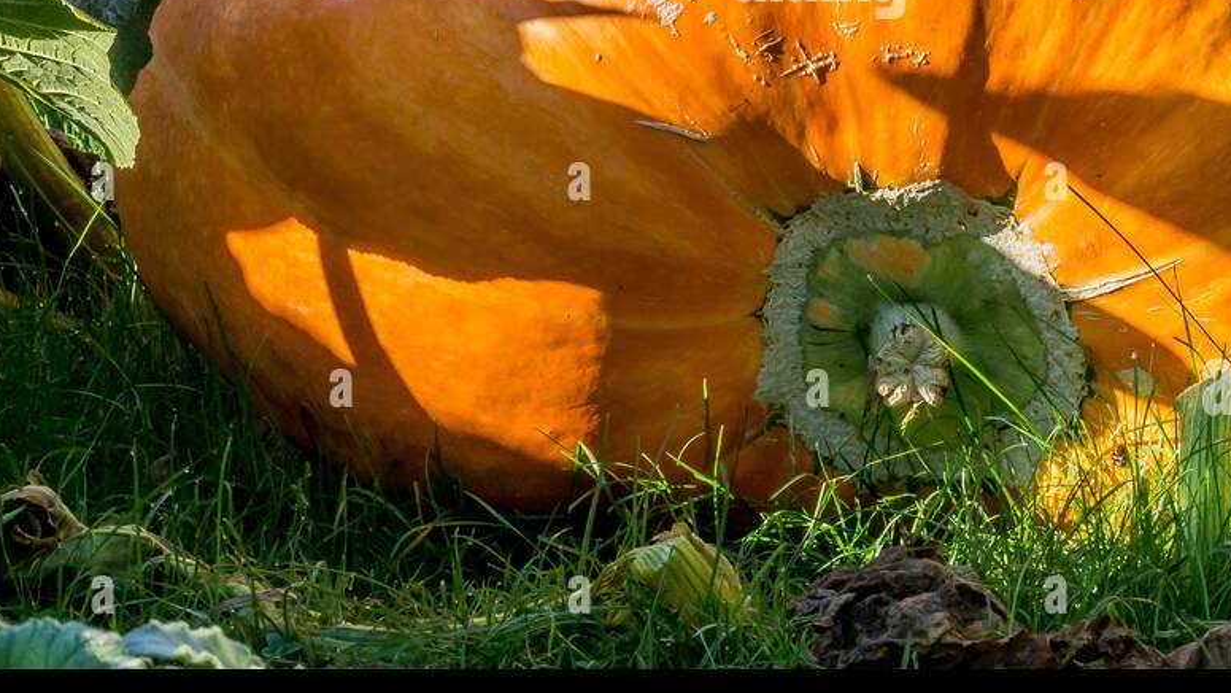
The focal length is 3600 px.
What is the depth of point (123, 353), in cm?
181.7
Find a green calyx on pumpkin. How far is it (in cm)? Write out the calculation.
Pixel: (920, 336)
Endpoints: (771, 266), (1076, 410)
Size in pixels = √((1076 - 771)² + (410 - 266)²) = 337 px
True size ≈ 15.1 cm
Distance = focal length × true size / size in pixels = 3600 × 15.1 / 337 = 161.3 cm
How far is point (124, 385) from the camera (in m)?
1.773
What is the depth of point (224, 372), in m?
1.723
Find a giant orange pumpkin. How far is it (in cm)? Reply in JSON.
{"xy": [863, 69], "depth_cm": 157.5}
